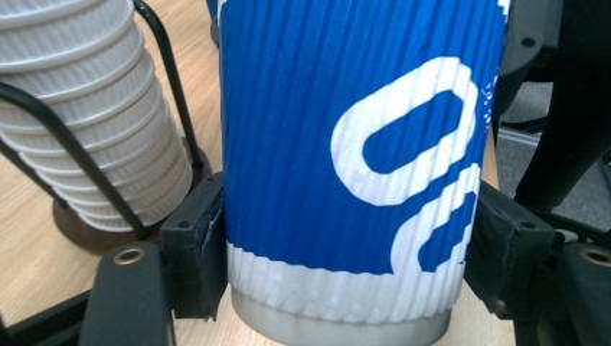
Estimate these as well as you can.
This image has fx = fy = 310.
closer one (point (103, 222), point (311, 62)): point (311, 62)
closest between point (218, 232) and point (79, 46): point (218, 232)
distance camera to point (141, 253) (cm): 6.5
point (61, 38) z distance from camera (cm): 11.3
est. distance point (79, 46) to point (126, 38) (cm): 2.3
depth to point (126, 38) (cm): 13.7
